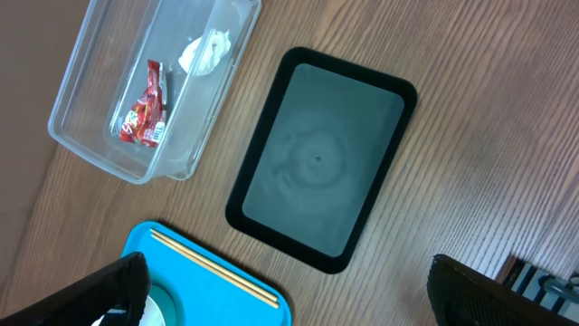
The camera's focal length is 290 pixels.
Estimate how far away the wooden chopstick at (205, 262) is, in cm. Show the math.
True span ≈ 23.8 cm
Edge pixels: (152, 233), (278, 303)
Span in the image = √((278 - 152)² + (303 - 233)²) = 144 px
Distance = focal length × true span / span in the image = 290 × 23.8 / 144 = 47.9 cm
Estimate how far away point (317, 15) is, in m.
0.430
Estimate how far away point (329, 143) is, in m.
0.426
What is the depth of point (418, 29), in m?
0.398
